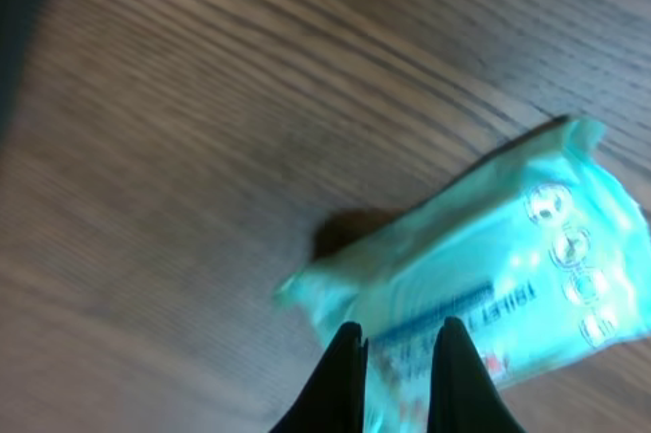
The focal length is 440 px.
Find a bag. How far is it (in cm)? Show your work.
Location: (521, 256)
Endpoints: (433, 197), (515, 381)
Span in pixels = sqrt((515 - 433)^2 + (381 - 197)^2) = 201 px
True span ≈ 6.8 cm
Depth = focal length * true span / span in pixels = 440 * 6.8 / 201 = 14.9 cm
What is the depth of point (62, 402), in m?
0.21
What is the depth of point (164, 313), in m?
0.19
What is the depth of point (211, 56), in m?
0.16
